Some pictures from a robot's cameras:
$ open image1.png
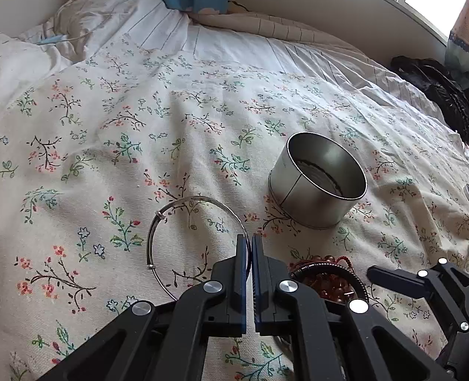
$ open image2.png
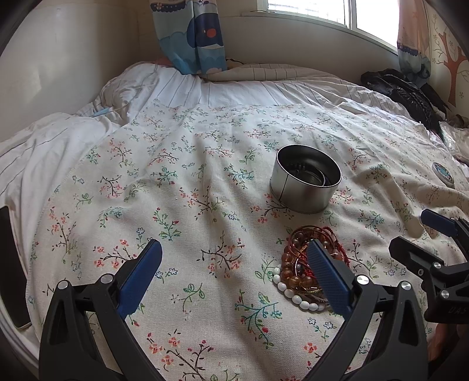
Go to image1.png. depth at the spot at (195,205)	20 cm
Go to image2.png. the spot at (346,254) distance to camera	18 cm
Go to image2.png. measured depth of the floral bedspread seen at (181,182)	28 cm
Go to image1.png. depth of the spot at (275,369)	11 cm
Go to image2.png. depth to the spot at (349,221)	21 cm
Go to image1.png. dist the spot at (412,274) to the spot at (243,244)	14 cm
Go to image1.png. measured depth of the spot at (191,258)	18 cm
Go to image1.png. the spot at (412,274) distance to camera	13 cm
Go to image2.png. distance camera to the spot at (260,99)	59 cm
